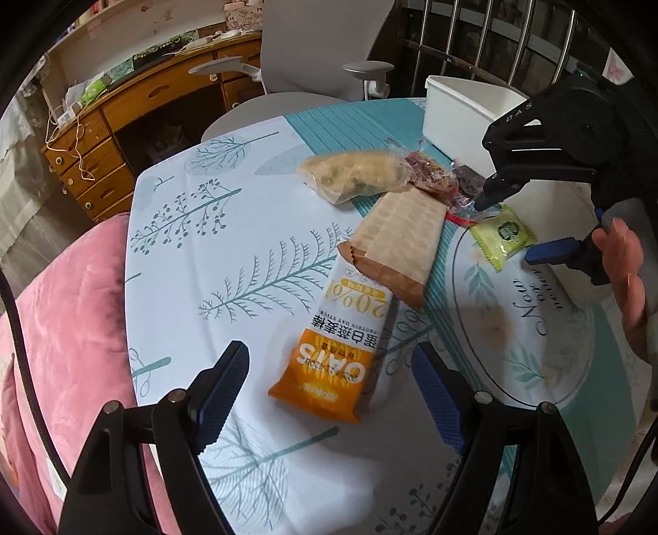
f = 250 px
(1) If I'm looking through this camera, how far away is the tabletop seen at (255, 231)?
Solution: 20.8 centimeters
(2) More than 30 centimeters between the camera and the orange oat bar seen at (341, 350)?
Solution: no
(3) Quick one: depth of the spot at pixel (455, 342)?
Solution: 16.0 centimeters
(4) Camera distance of the spot at pixel (422, 274)?
Solution: 15.3 centimeters
(5) Is the spot at pixel (279, 433) in excess of 18 centimeters from the lens?
Solution: no
(6) How far off is the spot at pixel (201, 187) from whoever took this picture?
Solution: 24.0 centimeters
